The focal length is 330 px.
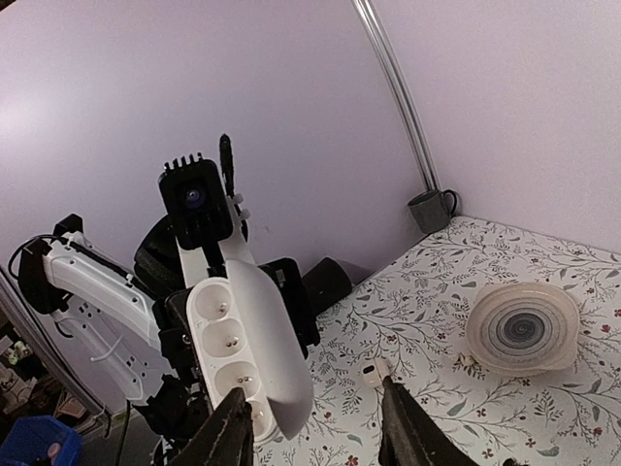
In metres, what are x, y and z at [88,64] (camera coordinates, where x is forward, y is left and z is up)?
(0.485, 0.432, 0.323)

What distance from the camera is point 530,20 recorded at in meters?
0.386

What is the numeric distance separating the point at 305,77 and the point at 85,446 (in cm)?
100.6

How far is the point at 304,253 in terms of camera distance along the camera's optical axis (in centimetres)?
75.3

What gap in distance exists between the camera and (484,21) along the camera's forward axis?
46.4 cm

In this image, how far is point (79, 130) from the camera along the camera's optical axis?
507mm

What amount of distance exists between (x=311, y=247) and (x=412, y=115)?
0.415m

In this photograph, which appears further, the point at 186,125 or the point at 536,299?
the point at 186,125

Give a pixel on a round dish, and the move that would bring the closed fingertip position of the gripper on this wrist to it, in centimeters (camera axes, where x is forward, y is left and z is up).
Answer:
[524, 329], offset (32.4, -32.2, -9.7)

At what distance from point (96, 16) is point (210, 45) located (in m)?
0.255

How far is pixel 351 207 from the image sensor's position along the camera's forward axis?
77.8 cm

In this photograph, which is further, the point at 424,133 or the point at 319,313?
the point at 424,133

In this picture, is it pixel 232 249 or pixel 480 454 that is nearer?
pixel 232 249

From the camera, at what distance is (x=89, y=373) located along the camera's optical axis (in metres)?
0.593

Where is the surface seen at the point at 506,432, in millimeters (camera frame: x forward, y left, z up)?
(308, -241, -249)

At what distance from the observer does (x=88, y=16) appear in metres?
0.459

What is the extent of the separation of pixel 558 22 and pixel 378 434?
675mm

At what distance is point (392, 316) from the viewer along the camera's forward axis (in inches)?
23.75
